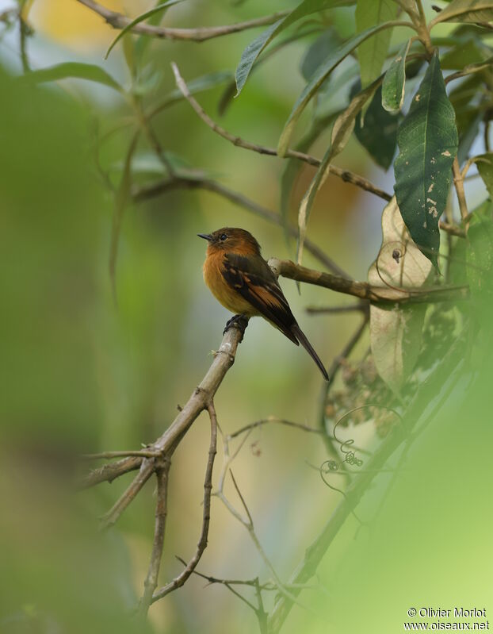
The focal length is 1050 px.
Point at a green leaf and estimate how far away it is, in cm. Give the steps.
Location: (426, 161)
Edges: (422, 251), (435, 53)
Span in pixels = sqrt((435 - 422)**2 + (251 - 53)**2) = 198 px
Real span ~ 11.8 cm
Distance = focal length * real span / span in pixels = 1050 * 11.8 / 198 = 62.6 cm
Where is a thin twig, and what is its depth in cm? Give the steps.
Location: (271, 151)
Edges: (176, 84), (388, 200)
Span in pixels = sqrt((388 - 176)**2 + (200 - 84)**2) = 242 px
Real span ~ 16.1 cm
Distance = focal length * real span / span in pixels = 1050 * 16.1 / 242 = 69.9 cm
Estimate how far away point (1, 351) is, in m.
0.341
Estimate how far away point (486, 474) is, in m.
0.335
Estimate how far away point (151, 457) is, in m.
0.505
